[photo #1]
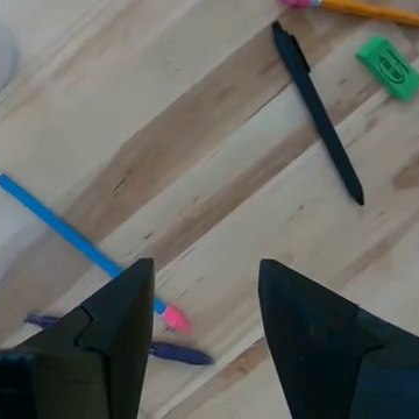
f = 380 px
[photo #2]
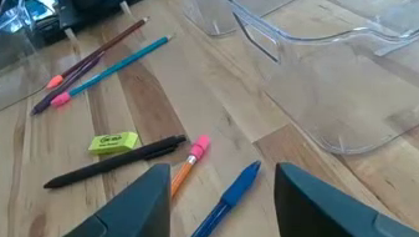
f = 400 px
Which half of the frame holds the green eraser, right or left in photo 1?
right
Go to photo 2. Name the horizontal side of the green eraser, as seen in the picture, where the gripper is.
right
